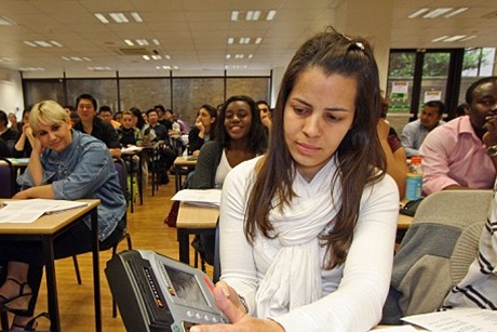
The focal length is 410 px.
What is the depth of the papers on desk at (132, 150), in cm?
548.4
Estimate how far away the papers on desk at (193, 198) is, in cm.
206.8
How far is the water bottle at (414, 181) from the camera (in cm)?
210.2
